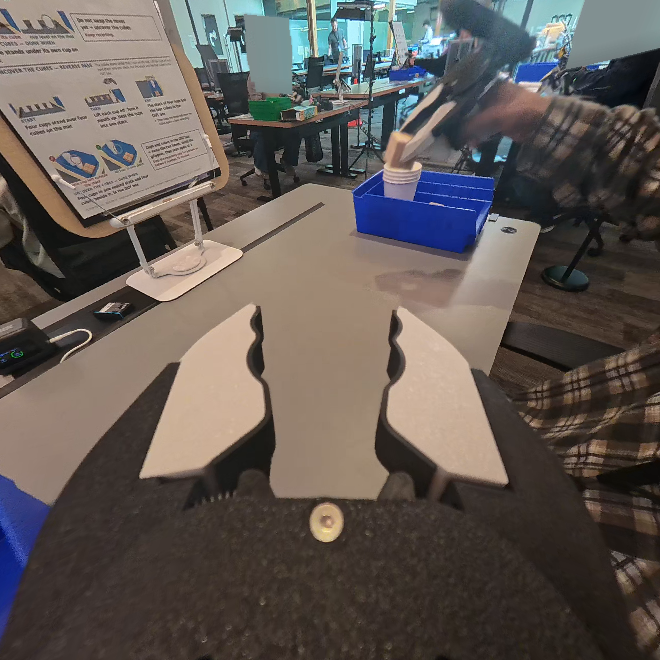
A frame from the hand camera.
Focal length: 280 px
deeper object, the plaid sleeve at (592, 146) vs the grey desk at (302, 270): The grey desk
point (455, 45) vs the lit display at (16, 347) farther: Point (455, 45)
which nearer the wooden-edged board at (104, 103) vs point (284, 506): Point (284, 506)
point (514, 225) depth value: 0.72 m
point (385, 547) camera distance: 0.05 m
line length point (100, 367) to the wooden-edged board at (104, 103): 0.40 m
farther from camera (point (198, 3) vs point (304, 111)): Point (198, 3)
